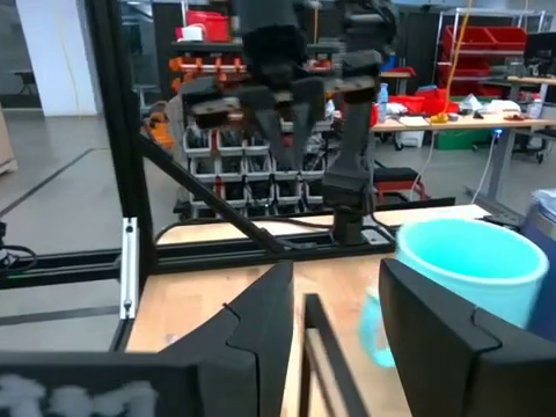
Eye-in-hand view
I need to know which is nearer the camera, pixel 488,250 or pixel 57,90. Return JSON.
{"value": "pixel 488,250"}
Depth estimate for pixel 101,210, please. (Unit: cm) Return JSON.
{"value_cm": 297}
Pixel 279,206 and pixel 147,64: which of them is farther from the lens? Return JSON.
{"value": "pixel 147,64"}
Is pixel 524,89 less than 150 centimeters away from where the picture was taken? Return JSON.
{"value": false}
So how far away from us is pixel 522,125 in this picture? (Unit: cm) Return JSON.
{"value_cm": 234}
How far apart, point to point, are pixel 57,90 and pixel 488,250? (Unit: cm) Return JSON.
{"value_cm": 604}
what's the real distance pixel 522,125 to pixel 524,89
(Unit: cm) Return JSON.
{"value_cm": 158}
